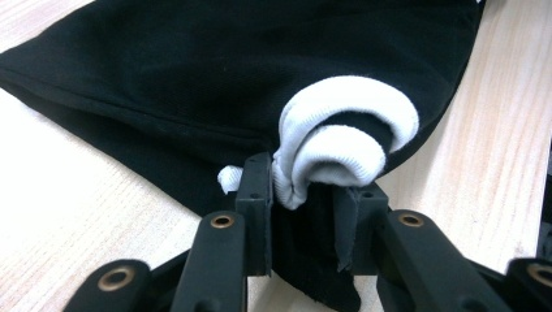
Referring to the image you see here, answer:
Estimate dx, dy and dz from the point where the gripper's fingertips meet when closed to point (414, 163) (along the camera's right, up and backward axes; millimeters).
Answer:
(53, 4, -14)

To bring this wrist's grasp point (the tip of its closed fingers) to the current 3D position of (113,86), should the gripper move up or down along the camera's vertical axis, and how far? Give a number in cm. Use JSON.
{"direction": "up", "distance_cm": 4.2}

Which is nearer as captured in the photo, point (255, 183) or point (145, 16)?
point (255, 183)

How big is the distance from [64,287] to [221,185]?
6.8cm

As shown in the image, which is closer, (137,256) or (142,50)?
(137,256)

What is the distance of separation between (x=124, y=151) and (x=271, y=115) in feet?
0.200

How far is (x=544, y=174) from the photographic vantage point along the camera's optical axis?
0.124 m

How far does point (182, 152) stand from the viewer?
11.4 cm

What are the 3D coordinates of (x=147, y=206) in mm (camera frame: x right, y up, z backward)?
(-54, -21, -118)

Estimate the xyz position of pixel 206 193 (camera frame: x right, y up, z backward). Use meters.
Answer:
(-0.024, -0.013, -0.099)

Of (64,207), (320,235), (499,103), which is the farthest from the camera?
(499,103)

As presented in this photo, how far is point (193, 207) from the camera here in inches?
3.77

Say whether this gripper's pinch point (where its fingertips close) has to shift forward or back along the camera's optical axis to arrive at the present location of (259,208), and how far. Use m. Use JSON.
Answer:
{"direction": "back", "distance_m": 0.037}

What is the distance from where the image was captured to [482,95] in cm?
14.8

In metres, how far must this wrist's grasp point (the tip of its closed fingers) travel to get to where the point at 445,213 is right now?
0.062

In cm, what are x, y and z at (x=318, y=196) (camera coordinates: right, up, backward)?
(1.4, -1.4, -9.6)

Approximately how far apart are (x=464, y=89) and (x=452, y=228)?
0.079 meters

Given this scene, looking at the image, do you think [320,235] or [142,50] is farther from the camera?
[142,50]

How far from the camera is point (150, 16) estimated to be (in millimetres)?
171

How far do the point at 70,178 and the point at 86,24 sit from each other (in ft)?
0.311

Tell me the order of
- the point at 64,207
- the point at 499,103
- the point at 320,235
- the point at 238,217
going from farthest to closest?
the point at 499,103, the point at 64,207, the point at 320,235, the point at 238,217

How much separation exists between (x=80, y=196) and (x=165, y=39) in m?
0.098

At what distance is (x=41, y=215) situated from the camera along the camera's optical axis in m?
0.115

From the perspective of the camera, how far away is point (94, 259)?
10.6 centimetres

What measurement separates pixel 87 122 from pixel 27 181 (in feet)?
0.122

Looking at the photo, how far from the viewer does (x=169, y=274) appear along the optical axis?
0.063 metres

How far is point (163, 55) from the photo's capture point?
156mm
